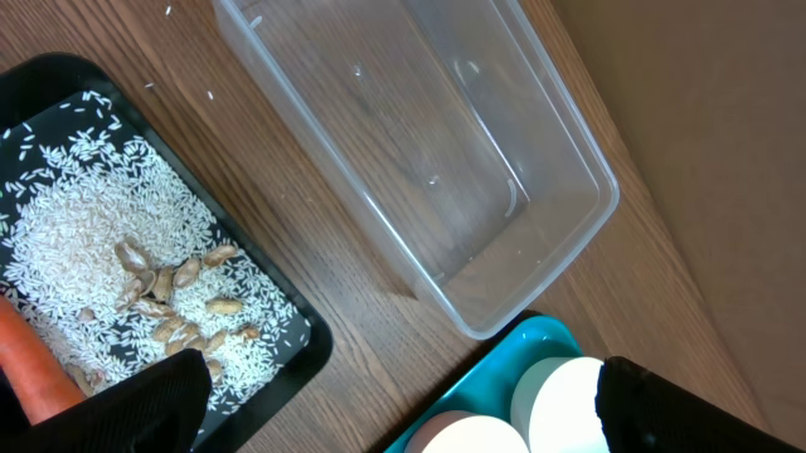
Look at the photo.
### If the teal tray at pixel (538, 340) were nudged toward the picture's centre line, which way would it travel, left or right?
left

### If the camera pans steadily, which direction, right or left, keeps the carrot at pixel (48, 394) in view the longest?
left

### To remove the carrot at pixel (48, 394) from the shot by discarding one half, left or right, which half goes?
left

